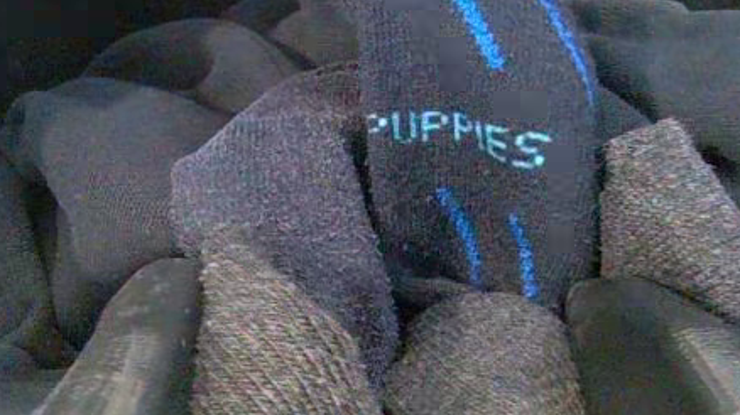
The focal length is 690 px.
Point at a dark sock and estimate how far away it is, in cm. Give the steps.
Pixel: (467, 75)
Endpoints: (360, 68), (588, 57)
Apparent size = sqrt((588 - 360)^2 + (68 - 57)^2) = 228 px
Physical size ≈ 3.4 cm
Distance from the camera = focal length * physical size / apparent size = 690 * 3.4 / 228 = 10.3 cm
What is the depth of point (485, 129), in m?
0.101
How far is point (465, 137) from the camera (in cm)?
10.1
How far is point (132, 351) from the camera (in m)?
0.073
